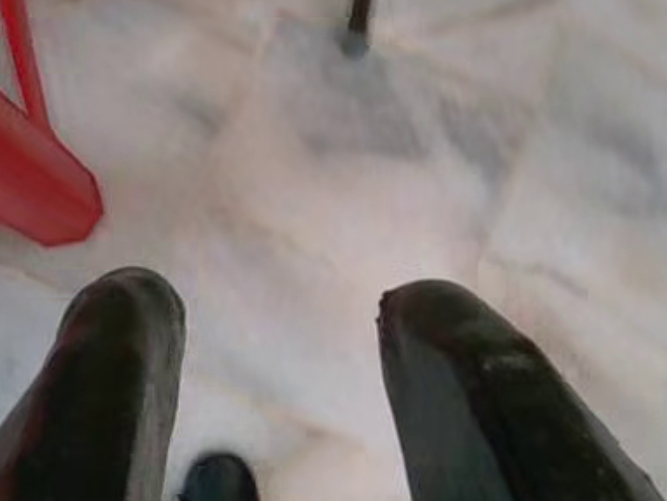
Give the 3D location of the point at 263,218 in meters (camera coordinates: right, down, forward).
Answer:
(-0.071, -0.033, 0.674)

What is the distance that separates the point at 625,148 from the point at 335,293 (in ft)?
1.047

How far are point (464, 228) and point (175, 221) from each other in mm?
278

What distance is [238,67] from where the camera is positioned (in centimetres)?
69.2

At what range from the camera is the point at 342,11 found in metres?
0.710

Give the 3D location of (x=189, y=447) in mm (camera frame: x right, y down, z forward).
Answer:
(-135, 182, 636)

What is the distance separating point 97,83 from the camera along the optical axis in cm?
67.6

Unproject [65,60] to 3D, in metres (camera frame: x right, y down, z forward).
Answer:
(-0.270, -0.192, 0.676)

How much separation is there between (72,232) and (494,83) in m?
0.433

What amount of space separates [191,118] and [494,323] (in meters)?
0.636

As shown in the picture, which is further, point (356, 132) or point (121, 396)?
point (356, 132)

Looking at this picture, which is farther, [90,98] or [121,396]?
[90,98]

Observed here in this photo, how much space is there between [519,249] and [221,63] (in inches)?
13.46

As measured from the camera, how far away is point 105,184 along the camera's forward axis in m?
0.663

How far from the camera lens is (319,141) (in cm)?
69.0

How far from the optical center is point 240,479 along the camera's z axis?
24.64 inches

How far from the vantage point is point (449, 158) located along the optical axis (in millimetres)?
700

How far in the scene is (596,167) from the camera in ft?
2.345

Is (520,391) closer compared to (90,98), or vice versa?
(520,391)

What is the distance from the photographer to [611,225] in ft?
2.324

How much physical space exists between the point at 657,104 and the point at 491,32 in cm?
17.8
